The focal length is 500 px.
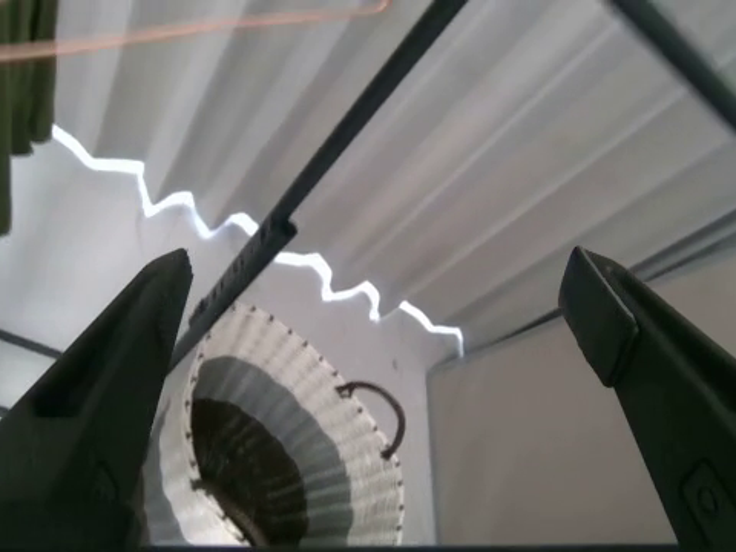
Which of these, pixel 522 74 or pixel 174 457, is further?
pixel 522 74

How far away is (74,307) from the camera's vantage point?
3.538 ft

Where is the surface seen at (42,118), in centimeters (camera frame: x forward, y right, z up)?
(54.6, -37.7, 18.2)

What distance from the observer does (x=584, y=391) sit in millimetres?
1246

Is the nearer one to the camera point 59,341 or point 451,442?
point 59,341

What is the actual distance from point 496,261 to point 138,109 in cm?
107.1

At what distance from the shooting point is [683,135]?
3.728 feet

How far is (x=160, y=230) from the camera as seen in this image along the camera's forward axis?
1318 millimetres

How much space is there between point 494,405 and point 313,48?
1.069 meters

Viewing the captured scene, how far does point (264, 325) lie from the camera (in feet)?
2.864

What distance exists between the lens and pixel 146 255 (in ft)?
4.107

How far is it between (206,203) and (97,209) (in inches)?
11.00

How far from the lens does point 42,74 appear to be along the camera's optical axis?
0.495m

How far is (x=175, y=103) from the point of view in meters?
1.168

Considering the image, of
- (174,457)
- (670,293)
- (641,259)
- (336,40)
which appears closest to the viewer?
(174,457)

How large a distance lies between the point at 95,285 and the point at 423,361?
1090 millimetres

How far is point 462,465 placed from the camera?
4.742 feet

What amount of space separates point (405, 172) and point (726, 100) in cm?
89.7

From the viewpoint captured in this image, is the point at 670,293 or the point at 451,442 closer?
the point at 670,293

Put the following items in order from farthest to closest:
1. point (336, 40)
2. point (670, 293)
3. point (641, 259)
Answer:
point (641, 259) > point (670, 293) > point (336, 40)

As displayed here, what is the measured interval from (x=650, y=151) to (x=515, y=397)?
2.342 ft

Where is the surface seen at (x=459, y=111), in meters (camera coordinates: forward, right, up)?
(1.138, 0.206, 0.376)

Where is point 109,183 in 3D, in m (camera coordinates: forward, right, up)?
(1.289, -0.696, 0.250)
